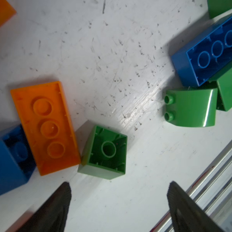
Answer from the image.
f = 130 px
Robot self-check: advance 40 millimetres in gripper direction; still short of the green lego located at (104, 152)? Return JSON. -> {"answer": false}
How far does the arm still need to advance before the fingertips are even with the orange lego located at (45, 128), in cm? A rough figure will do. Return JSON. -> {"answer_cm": 2}
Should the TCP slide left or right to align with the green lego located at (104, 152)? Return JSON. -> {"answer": "left"}
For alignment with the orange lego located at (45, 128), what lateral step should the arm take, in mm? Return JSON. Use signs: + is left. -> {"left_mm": 54}
